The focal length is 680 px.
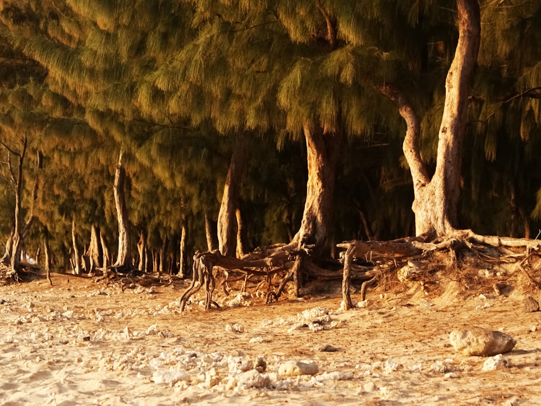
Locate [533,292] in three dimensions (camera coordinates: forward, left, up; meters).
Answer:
(7.96, -3.07, -1.05)

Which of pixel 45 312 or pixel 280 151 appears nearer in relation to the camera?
pixel 45 312

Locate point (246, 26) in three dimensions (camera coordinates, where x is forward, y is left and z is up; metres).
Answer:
(10.65, 0.38, 2.78)

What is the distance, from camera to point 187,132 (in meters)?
14.7

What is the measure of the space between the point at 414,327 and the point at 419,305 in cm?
135

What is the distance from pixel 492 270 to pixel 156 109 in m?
6.70

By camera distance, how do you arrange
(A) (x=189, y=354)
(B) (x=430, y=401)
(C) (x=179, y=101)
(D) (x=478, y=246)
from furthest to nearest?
(C) (x=179, y=101) > (D) (x=478, y=246) > (A) (x=189, y=354) > (B) (x=430, y=401)

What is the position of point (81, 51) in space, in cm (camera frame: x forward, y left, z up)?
(1464, 412, 328)

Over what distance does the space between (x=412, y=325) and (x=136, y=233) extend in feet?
76.9

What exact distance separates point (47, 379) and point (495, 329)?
13.6 feet

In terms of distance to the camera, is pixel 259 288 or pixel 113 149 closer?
pixel 259 288

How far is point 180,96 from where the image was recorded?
11.3m

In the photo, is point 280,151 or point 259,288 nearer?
point 259,288

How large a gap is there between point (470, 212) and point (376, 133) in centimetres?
274

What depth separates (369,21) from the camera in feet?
31.7

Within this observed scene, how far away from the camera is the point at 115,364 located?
18.5ft

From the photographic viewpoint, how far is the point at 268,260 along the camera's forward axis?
37.1 feet

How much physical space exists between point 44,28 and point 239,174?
334 inches

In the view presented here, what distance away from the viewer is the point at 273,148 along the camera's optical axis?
52.6 feet

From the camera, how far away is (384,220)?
1793 centimetres

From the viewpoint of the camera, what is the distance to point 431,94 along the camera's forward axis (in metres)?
10.8

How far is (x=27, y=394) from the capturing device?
4.96m

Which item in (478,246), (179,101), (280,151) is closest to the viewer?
(478,246)
